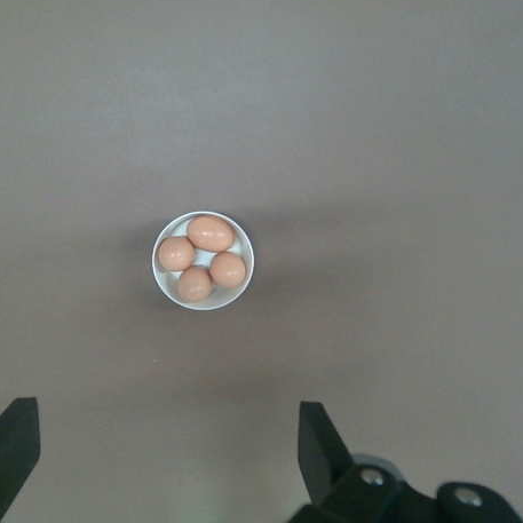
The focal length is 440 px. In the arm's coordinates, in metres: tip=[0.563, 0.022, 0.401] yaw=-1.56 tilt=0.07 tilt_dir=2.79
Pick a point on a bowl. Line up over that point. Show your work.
Bowl: pixel (161, 280)
Where the gripper would land: (197, 243)
Offset right in the picture ≈ -0.043 m
Offset up in the picture ≈ -0.045 m
Picture right, in the arm's axes = (cos(yaw), sin(yaw)) = (cos(-1.56), sin(-1.56)) = (0.011, -1.000)
Picture up, in the arm's axes = (-sin(yaw), cos(yaw)) = (1.000, 0.011)
Move = offset right × picture right + offset up × picture up = -0.043 × (0.011, -1.000) + (-0.045) × (1.000, 0.011) = (-0.045, 0.043) m
New position = tip + move = (0.563, 0.022) + (-0.045, 0.043) = (0.518, 0.065) m
Length of the move = √((-0.045)² + 0.043²) = 0.062 m
Lined up to begin with (within 0.02 m)? 0.062 ≥ 0.02, so no
